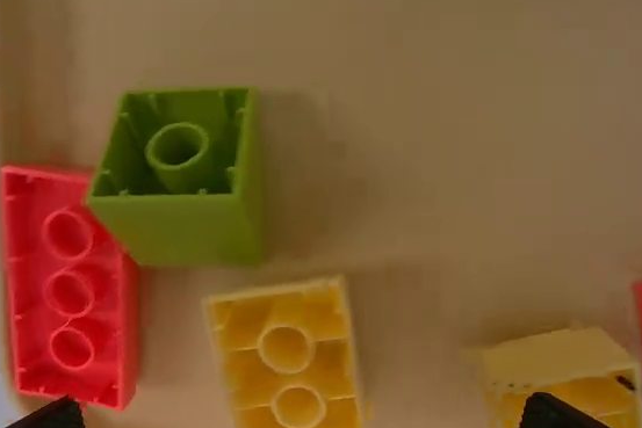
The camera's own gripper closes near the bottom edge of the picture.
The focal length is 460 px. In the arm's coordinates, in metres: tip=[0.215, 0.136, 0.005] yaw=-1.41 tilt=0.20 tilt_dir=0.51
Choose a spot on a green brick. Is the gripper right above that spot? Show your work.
Green brick: at (181, 176)
Spot straight below the gripper: (308, 379)
Offset right in the image ≈ -0.027 m
Offset up in the image ≈ 0.050 m
Image right, in the arm's axes = (cos(yaw), sin(yaw)) = (cos(-1.41), sin(-1.41)) = (0.160, -0.987)
Image up, in the arm's axes = (-sin(yaw), cos(yaw)) = (0.987, 0.160)
Move = offset right · image right + offset up · image up = -0.027 · (0.160, -0.987) + 0.050 · (0.987, 0.160) = (0.045, 0.035) m
Target = tip + move = (0.215, 0.136) + (0.045, 0.035) = (0.260, 0.171) m
Length of the move = √(0.045² + 0.035²) = 0.057 m
Lined up (within 0.02 m)? 0.057 ≥ 0.02, so no
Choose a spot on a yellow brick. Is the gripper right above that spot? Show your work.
Yellow brick: at (286, 376)
Spot straight below the gripper: (308, 379)
Offset right in the image ≈ -0.005 m
Offset up in the image ≈ 0.000 m
Image right, in the arm's axes = (cos(yaw), sin(yaw)) = (cos(-1.41), sin(-1.41)) = (0.160, -0.987)
Image up, in the arm's axes = (-sin(yaw), cos(yaw)) = (0.987, 0.160)
Move = offset right · image right + offset up · image up = -0.005 · (0.160, -0.987) + 0.000 · (0.987, 0.160) = (-0.001, 0.005) m
Target = tip + move = (0.215, 0.136) + (-0.001, 0.005) = (0.214, 0.141) m
Length of the move = √((-0.001)² + 0.005²) = 0.005 m
Lined up (within 0.02 m)? 0.005 < 0.02, so yes
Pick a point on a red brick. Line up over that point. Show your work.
Red brick: at (67, 292)
Spot straight below the gripper: (308, 379)
Offset right in the image ≈ -0.068 m
Offset up in the image ≈ 0.016 m
Image right, in the arm's axes = (cos(yaw), sin(yaw)) = (cos(-1.41), sin(-1.41)) = (0.160, -0.987)
Image up, in the arm's axes = (-sin(yaw), cos(yaw)) = (0.987, 0.160)
Move = offset right · image right + offset up · image up = -0.068 · (0.160, -0.987) + 0.016 · (0.987, 0.160) = (0.005, 0.070) m
Target = tip + move = (0.215, 0.136) + (0.005, 0.070) = (0.220, 0.206) m
Length of the move = √(0.005² + 0.070²) = 0.070 m
Lined up to begin with (within 0.02 m)? 0.070 ≥ 0.02, so no
